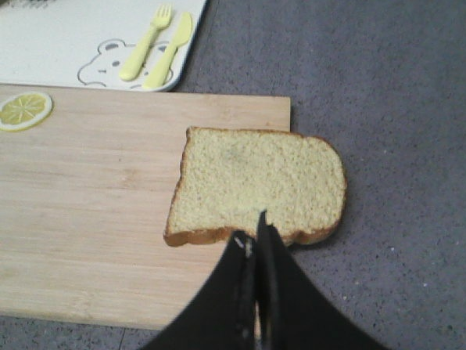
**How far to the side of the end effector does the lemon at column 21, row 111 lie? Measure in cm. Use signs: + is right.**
-23.9

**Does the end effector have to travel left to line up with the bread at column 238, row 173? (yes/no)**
yes

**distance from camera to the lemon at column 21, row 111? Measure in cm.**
40.2

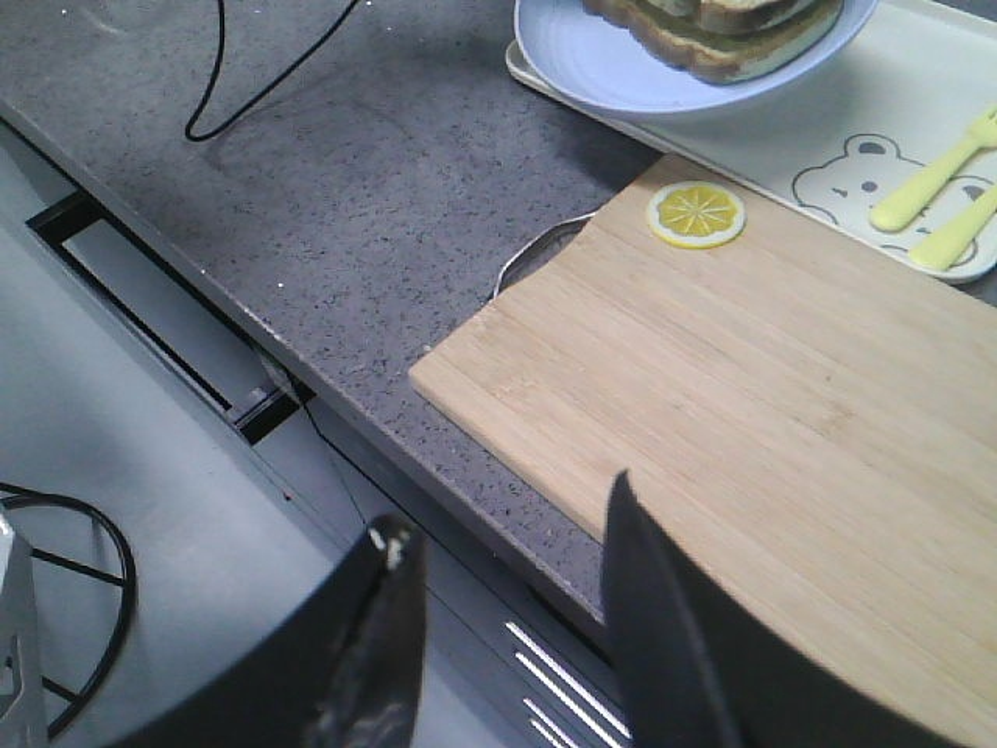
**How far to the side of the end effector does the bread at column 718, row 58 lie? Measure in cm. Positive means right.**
13.4

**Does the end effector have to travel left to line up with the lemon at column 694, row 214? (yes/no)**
no

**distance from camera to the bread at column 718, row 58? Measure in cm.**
47.9

